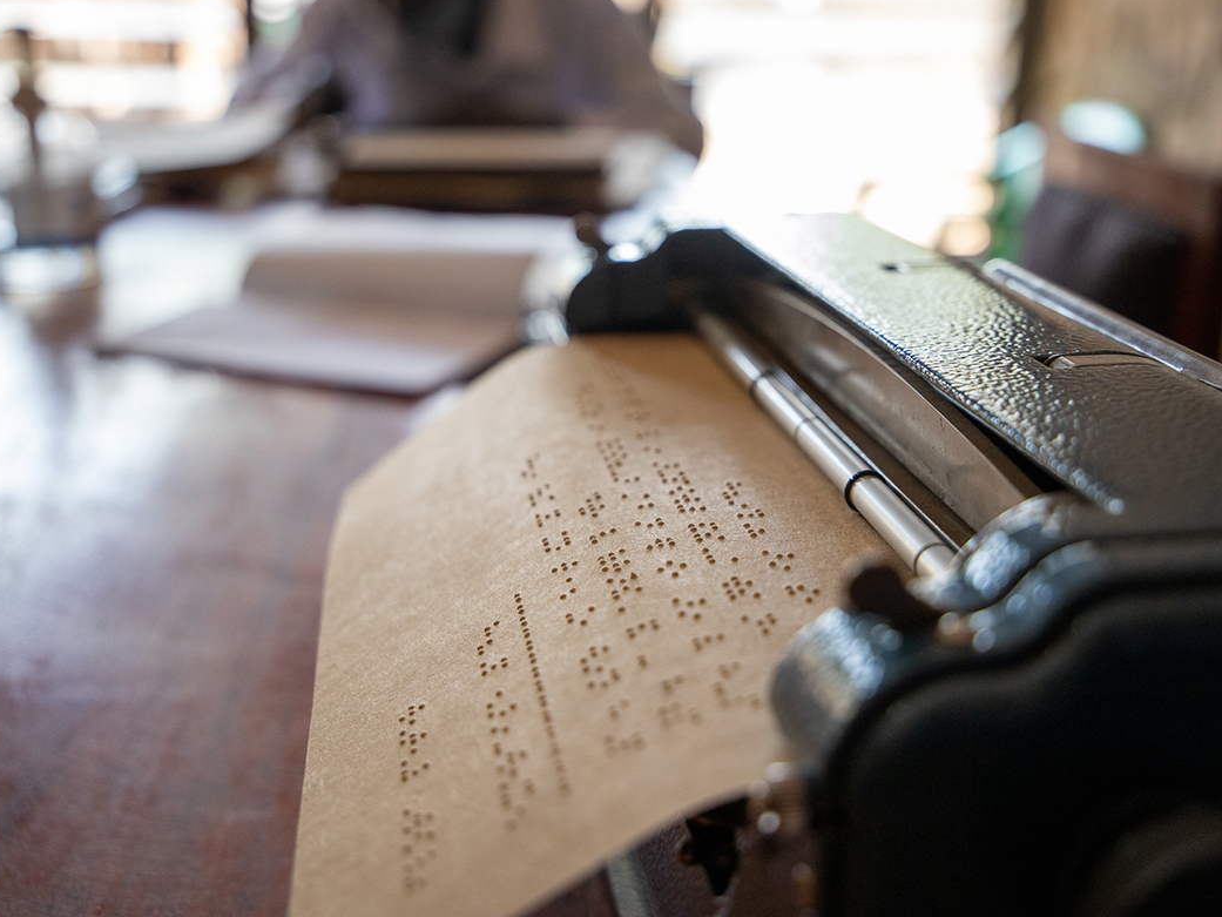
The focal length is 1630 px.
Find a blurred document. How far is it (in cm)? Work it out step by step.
Pixel: (370, 301)
Opposite edges: (103, 346), (573, 250)
Apparent span = √((573 - 103)² + (346 - 250)²) = 480 px
True span ≈ 33.5 cm
Depth = focal length · true span / apparent span = 1630 · 33.5 / 480 = 113.8 cm
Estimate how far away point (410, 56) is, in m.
1.442
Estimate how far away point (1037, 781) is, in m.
0.509
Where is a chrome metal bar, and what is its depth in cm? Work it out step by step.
Pixel: (831, 453)
Opposite edges: (696, 316), (942, 570)
Apparent span = √((942 - 696)² + (570 - 316)²) = 354 px
True span ≈ 13.7 cm
Depth = focal length · true span / apparent span = 1630 · 13.7 / 354 = 63.1 cm
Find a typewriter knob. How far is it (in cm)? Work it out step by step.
Pixel: (884, 594)
Opposite edges: (848, 571), (932, 622)
Apparent span = √((932 - 848)² + (622 - 571)²) = 98 px
True span ≈ 3.1 cm
Depth = focal length · true span / apparent span = 1630 · 3.1 / 98 = 51.6 cm
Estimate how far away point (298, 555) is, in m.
0.797
